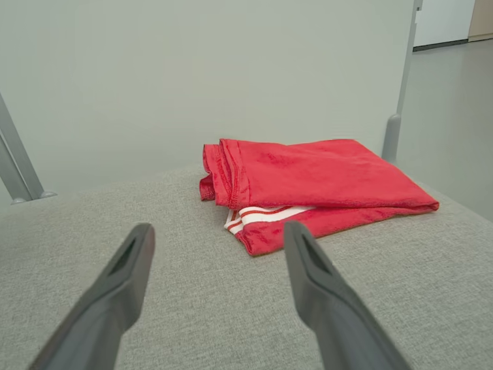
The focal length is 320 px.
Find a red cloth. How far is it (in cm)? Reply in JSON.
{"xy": [321, 184], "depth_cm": 32.8}
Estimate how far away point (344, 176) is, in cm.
33.8
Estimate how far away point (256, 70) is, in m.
0.742
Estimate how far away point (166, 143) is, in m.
0.773
